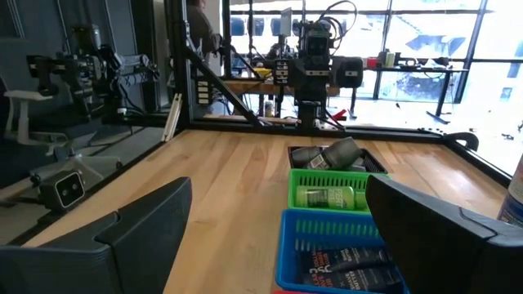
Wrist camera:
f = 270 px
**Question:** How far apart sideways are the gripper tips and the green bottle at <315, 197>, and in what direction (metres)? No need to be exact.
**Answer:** 0.07 m to the right.

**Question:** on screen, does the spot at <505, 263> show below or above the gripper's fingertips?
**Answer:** Below.

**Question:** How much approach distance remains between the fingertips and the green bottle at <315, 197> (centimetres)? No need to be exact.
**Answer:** 23 cm.

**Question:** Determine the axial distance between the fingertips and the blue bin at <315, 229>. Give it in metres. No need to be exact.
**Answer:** 0.17 m.

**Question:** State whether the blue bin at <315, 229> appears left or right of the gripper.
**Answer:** Right.

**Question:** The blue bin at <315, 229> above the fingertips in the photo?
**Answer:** No.

